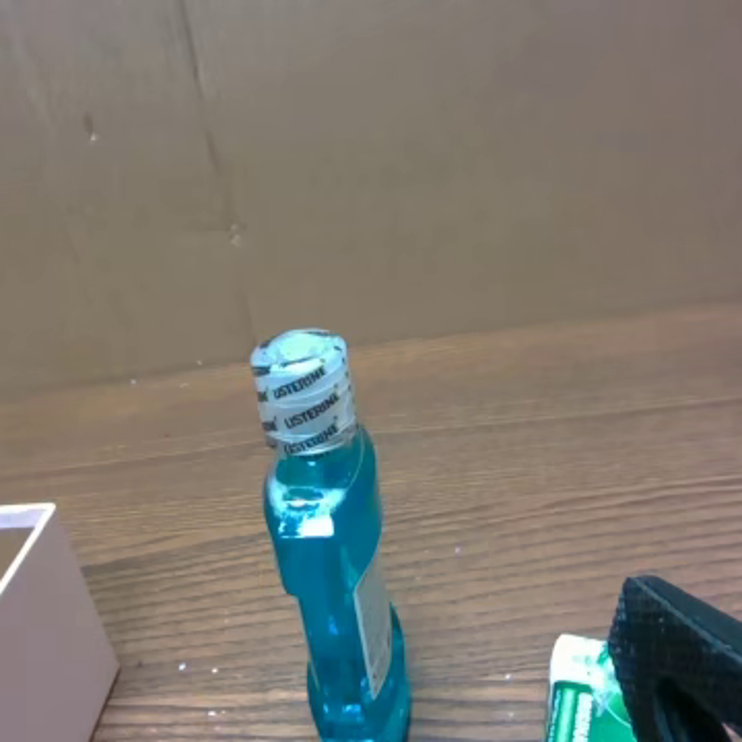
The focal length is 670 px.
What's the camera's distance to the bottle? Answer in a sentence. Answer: The bottle has a depth from the camera of 8 inches.
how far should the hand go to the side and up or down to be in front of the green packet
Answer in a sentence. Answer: For a straight-on approach to the green packet, shift the end effector 4 inches to the right and 6 inches down.
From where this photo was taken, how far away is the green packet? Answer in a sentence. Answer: The green packet lies at roughly 10 inches from the camera.
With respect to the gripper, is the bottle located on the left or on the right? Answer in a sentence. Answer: For alignment with the bottle, the direction of travel is right.
